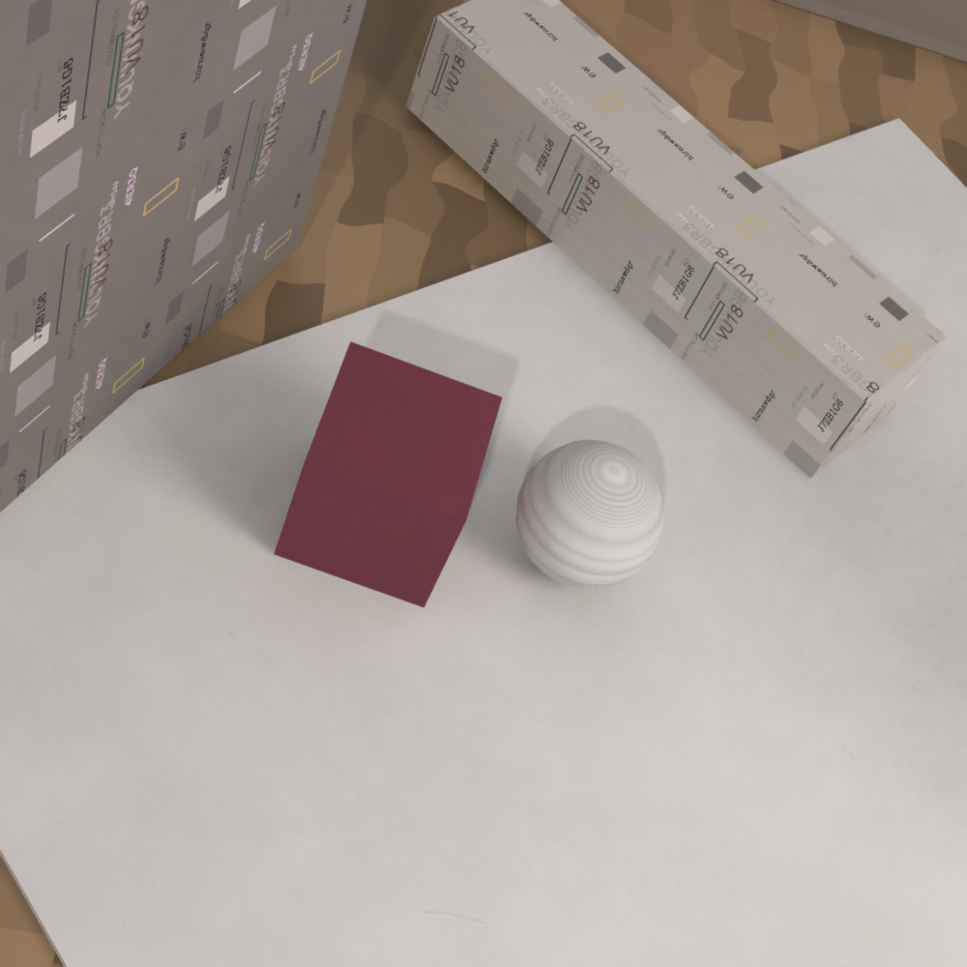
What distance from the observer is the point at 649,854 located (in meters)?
0.457

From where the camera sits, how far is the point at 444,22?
56.7 cm

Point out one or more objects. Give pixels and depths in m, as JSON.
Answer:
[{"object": "box", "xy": [672, 224], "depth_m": 0.540}]

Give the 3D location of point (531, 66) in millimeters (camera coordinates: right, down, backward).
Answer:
(16, -139, -566)

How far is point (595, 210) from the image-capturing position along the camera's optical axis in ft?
1.837

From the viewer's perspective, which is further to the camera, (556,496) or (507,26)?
(507,26)

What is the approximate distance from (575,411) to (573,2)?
20.9cm

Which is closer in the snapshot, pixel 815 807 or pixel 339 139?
pixel 815 807

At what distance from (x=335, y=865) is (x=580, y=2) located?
0.380 meters

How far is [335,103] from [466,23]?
0.093 meters

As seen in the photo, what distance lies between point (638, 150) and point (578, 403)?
0.286ft

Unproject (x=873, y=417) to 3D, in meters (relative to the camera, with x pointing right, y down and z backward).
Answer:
(0.127, -0.022, -0.555)

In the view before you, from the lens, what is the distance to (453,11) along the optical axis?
1.875 feet

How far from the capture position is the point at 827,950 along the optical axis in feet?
1.492

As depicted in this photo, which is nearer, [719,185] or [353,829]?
[353,829]

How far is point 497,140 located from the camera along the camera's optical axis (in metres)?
0.576

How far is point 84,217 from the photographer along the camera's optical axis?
39.5cm

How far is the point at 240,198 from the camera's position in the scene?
1.561ft
